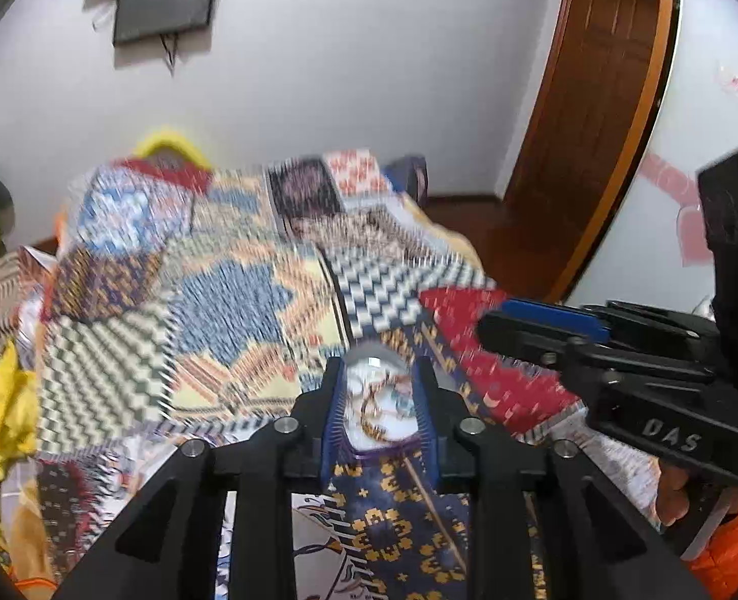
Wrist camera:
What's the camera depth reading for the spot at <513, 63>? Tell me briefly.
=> Around 1.31 metres.
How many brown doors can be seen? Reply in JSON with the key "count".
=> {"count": 1}
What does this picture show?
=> A black gripper is held over a bed with a colourful patchwork cover, where a round container with small items inside sits between the jaws, in a room with pale walls and a brown door.
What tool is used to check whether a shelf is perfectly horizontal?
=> A spirit level
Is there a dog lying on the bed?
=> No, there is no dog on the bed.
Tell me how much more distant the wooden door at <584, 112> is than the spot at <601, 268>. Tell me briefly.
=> By about 0.27 metres.
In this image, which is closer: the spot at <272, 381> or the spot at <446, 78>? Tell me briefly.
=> Closer: the spot at <272, 381>
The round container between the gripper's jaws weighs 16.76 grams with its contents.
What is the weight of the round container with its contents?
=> 16.76 grams
